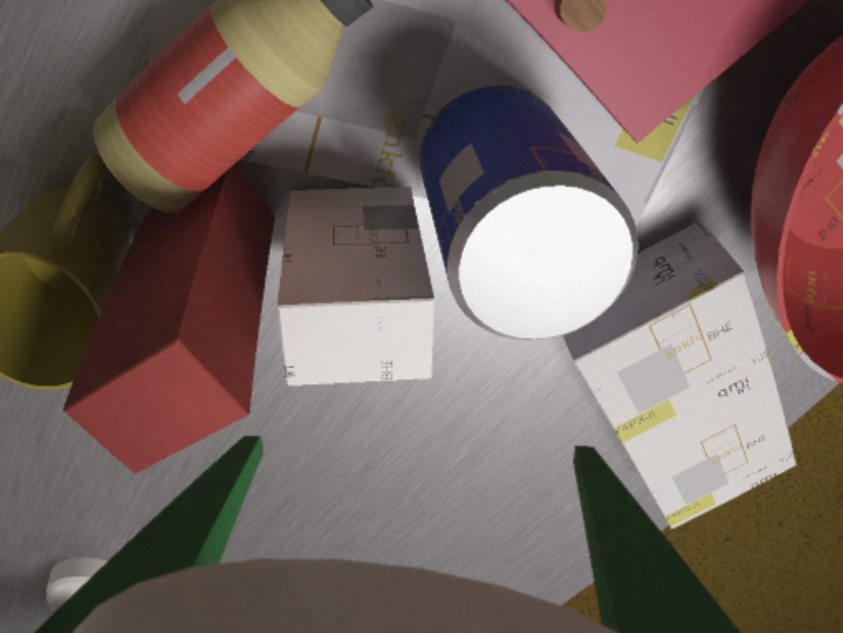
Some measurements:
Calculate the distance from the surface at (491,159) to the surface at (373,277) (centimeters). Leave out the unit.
6.6
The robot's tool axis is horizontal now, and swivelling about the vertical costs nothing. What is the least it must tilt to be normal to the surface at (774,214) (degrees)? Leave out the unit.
5
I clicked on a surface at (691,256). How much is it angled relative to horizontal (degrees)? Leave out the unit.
90
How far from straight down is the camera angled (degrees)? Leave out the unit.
36
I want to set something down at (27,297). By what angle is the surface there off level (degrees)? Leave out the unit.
83
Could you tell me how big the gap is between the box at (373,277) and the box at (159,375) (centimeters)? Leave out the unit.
0.9
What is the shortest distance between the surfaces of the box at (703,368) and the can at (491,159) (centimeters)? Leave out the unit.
6.2
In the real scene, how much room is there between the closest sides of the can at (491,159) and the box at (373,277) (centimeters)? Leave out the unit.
0.7
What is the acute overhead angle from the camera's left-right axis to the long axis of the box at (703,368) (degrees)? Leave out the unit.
59
